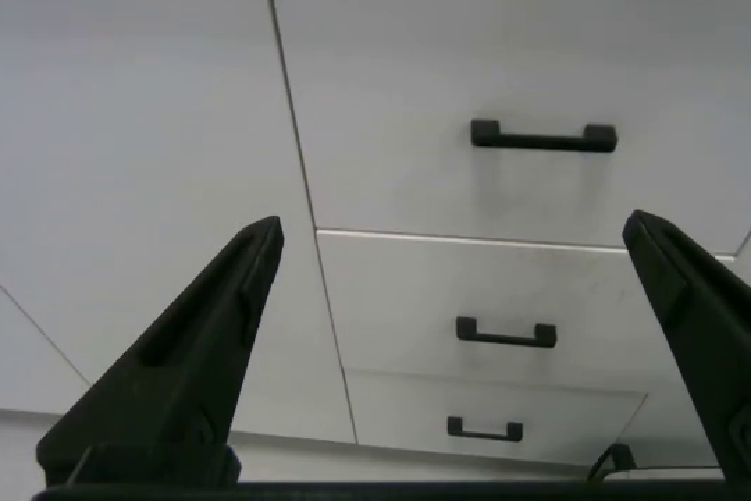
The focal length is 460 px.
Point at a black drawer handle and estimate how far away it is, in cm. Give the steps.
Position in the image: (597, 141)
Edge pixels: (470, 132), (616, 139)
Size in the image = √((616 - 470)² + (139 - 132)²) = 146 px
Real size ≈ 10.0 cm
Depth = focal length × real size / size in the image = 460 × 10.0 / 146 = 31.5 cm
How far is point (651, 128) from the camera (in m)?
0.32
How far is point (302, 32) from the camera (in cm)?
29.9
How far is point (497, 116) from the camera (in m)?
0.33
